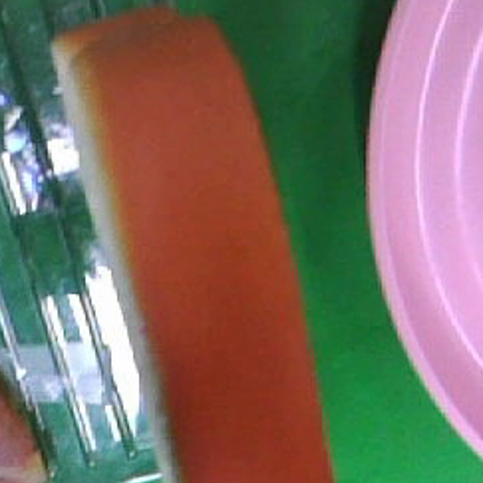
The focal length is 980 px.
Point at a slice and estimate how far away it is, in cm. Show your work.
Pixel: (175, 161)
Opposite edges: (140, 364), (305, 320)
Span in the image = sqrt((305 - 140)^2 + (364 - 320)^2) = 171 px
Actual span: about 2.1 cm
Depth = focal length * actual span / span in the image = 980 * 2.1 / 171 = 12.0 cm
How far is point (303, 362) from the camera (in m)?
0.120
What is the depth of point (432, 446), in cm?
27.1
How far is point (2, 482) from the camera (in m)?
0.254
